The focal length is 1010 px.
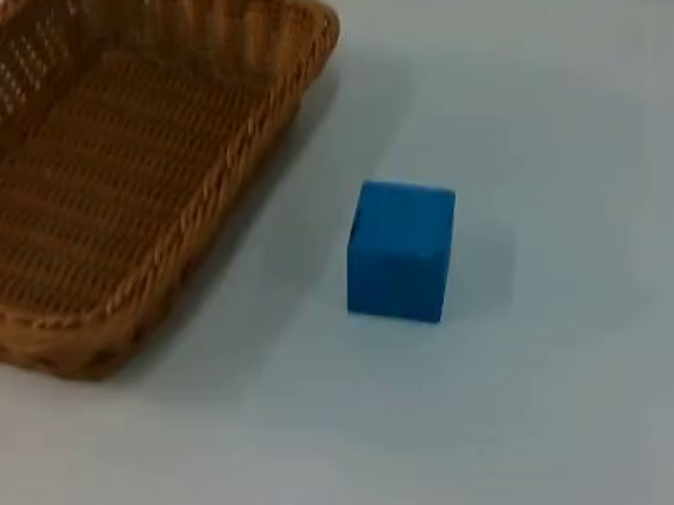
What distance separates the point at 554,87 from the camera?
0.666 m

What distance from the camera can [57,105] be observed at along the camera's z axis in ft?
2.093

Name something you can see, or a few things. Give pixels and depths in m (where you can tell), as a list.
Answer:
- basket (32, 315)
- blue cube (401, 250): 0.493 m

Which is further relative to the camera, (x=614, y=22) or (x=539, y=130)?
(x=614, y=22)

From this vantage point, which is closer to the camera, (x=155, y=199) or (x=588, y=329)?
(x=588, y=329)

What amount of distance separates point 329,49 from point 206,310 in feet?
0.560

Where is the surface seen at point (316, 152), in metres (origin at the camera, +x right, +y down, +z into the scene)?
(-0.013, -0.061, 0.623)

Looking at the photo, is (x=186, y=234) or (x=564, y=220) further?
(x=564, y=220)

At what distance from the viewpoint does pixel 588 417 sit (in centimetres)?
48.1

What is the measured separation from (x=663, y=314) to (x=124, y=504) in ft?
0.939

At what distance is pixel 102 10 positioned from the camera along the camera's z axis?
2.183 ft

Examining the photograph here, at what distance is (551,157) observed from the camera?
61.6 centimetres

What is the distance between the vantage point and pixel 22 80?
2.043 ft

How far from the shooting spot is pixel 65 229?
561 millimetres

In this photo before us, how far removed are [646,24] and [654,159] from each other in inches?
5.75

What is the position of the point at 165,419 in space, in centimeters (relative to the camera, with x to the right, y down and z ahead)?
(-8.2, 8.0, 48.4)

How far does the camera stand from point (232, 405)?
1.605 ft
